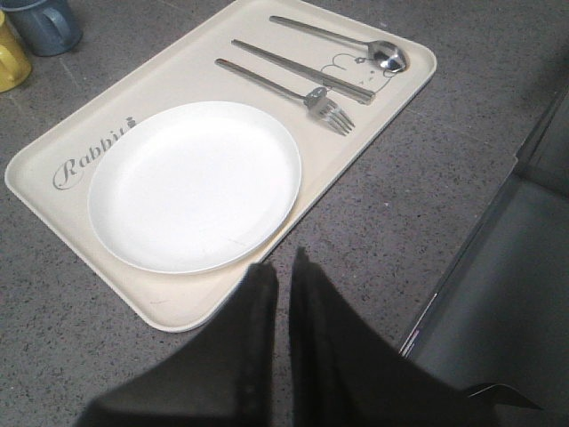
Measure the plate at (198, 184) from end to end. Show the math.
True span ~ 18.1 cm
Endpoints: (90, 187), (299, 187)
Apparent span = 299 - 90 = 209 px
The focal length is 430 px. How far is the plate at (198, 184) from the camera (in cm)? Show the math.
Depth = focal length * true span / apparent span = 430 * 18.1 / 209 = 37.2 cm
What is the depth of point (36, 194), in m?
0.405
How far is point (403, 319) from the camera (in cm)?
30.8
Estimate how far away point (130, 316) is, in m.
0.328
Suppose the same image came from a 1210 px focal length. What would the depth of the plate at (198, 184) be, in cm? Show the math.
Depth = focal length * true span / apparent span = 1210 * 18.1 / 209 = 104.8 cm
